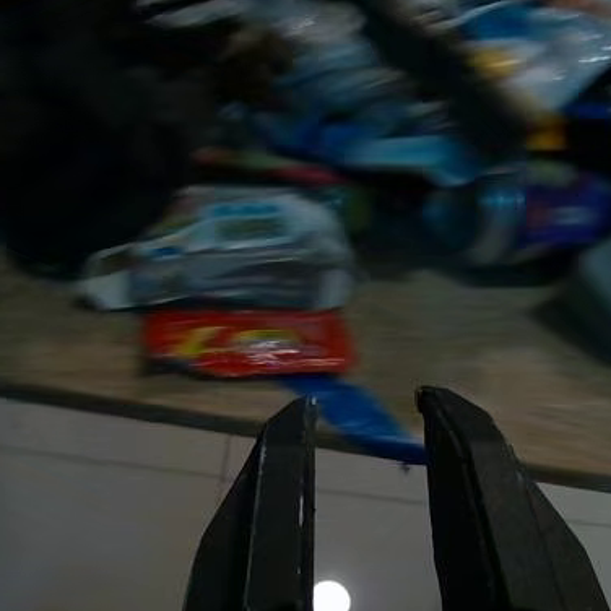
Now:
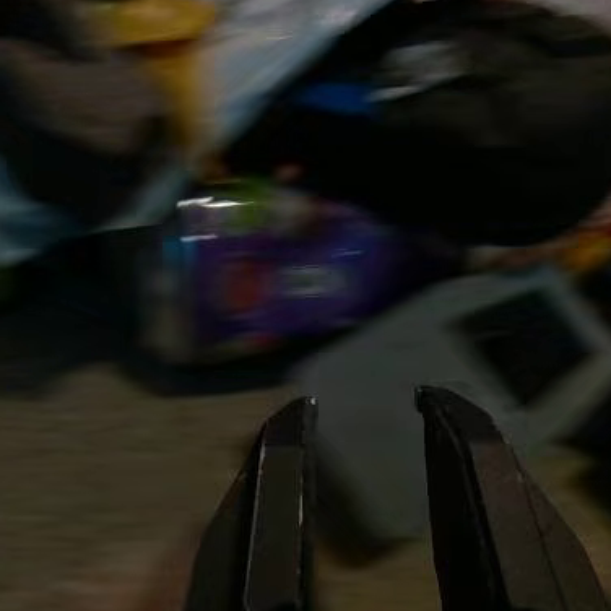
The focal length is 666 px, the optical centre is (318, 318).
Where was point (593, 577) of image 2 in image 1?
on the gripper
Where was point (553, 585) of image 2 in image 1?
on the gripper
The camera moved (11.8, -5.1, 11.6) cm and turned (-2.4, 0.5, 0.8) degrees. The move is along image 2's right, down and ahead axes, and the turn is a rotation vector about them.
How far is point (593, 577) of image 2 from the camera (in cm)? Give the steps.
In image 1: it moves with the camera, so can't triangulate
Estimated depth ≈ 7.1 cm
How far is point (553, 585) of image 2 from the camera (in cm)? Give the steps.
In image 1: it moves with the camera, so can't triangulate
Estimated depth ≈ 6.8 cm
